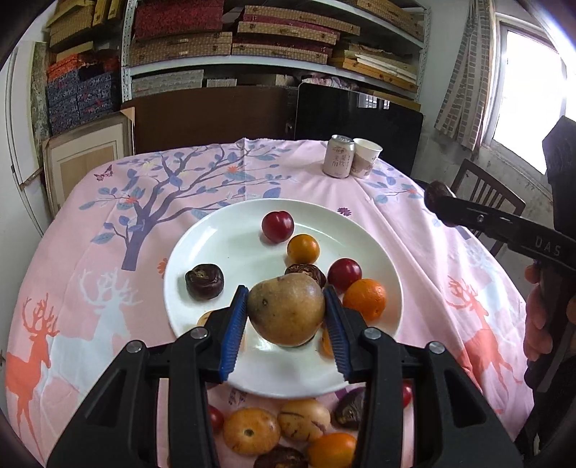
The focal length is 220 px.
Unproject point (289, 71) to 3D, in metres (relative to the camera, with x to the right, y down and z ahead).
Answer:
(0.030, -0.972, 1.031)

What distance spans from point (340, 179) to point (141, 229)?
41.9 centimetres

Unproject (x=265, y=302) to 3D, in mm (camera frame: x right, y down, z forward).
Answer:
(-10, 32, 104)

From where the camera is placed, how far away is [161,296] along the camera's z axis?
0.704 ft

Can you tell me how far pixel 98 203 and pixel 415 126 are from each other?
1745 mm

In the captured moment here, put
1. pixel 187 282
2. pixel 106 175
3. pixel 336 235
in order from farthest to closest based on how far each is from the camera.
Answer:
1. pixel 106 175
2. pixel 336 235
3. pixel 187 282

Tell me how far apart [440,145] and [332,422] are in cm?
172.5

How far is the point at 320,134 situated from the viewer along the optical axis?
1122mm

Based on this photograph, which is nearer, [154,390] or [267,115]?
[154,390]

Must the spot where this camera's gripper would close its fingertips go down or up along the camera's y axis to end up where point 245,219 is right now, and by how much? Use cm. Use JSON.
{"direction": "up", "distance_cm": 5.9}

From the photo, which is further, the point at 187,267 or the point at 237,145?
the point at 237,145

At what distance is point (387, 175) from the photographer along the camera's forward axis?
1.732 ft

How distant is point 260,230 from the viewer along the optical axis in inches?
11.80

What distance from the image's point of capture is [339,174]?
484 mm

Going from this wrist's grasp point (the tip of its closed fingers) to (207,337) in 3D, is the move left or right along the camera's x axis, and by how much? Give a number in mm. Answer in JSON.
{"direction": "left", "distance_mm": 29}

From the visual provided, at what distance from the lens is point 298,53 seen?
34.75 inches

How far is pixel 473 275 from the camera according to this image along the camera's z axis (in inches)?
11.22

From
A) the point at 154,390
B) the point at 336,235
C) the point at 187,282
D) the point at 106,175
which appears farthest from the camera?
the point at 106,175

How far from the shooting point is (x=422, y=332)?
21.1cm

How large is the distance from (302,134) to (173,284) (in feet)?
3.618

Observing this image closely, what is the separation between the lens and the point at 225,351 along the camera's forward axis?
0.234 feet

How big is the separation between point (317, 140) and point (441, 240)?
967mm

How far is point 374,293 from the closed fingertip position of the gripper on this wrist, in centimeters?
10.6

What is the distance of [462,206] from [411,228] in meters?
0.270

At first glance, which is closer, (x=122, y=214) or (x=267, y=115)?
(x=122, y=214)

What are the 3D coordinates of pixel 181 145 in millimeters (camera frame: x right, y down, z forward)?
(-537, -475, 989)

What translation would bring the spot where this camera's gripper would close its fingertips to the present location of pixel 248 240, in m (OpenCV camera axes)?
(-0.046, -0.030, 0.154)
